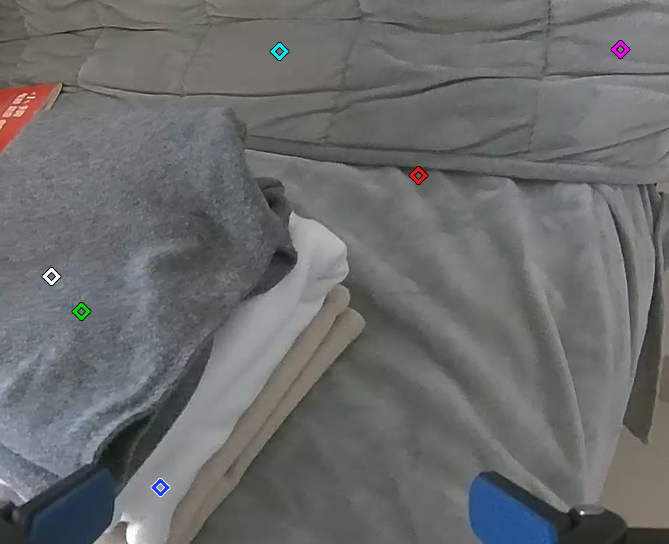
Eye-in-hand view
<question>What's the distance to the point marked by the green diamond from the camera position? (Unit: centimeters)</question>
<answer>19.7 centimetres</answer>
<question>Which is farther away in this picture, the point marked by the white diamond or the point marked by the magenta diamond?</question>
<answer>the point marked by the magenta diamond</answer>
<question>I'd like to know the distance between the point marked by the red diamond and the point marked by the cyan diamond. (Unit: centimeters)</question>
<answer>15.0 centimetres</answer>
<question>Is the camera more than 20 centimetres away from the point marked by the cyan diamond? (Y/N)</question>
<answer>Y</answer>
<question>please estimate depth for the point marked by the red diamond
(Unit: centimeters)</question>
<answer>38.7 centimetres</answer>
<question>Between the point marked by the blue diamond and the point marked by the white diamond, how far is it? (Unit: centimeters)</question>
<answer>10.1 centimetres</answer>
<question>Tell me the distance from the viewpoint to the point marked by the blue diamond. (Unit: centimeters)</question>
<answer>20.7 centimetres</answer>
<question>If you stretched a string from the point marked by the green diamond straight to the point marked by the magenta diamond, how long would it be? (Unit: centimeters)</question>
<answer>35.9 centimetres</answer>
